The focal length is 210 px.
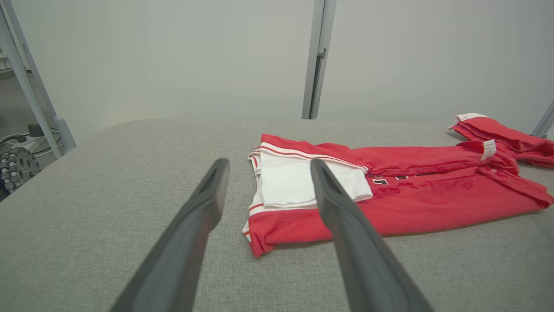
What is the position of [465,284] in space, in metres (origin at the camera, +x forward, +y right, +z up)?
(0.201, 0.188, -0.137)

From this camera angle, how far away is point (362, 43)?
752 mm

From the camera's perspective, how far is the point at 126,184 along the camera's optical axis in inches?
11.66

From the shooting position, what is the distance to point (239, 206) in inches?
10.58

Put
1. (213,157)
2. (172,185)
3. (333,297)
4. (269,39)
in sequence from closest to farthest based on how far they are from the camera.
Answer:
(333,297) → (172,185) → (213,157) → (269,39)

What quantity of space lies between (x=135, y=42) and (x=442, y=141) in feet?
3.132

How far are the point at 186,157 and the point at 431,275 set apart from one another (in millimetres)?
363

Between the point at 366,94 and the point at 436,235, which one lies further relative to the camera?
the point at 366,94

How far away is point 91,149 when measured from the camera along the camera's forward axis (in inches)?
15.42

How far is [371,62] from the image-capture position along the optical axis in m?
0.783

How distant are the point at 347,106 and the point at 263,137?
0.617 m

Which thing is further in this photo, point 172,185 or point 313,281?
point 172,185

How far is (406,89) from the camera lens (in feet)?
2.749

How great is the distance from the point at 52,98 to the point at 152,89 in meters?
0.432

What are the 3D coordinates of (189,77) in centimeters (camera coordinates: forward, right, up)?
(78.3, -32.5, 26.2)

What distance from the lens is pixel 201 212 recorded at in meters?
0.073

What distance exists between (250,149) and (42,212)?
0.969 ft

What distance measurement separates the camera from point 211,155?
364mm

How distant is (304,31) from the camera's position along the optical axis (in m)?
0.723

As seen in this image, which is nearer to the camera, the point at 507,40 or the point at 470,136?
the point at 470,136

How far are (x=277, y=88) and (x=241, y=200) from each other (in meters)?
0.620

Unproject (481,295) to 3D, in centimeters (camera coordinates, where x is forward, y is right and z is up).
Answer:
(19.3, 19.9, -14.5)

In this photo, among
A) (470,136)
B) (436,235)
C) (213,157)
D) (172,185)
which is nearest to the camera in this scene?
(436,235)
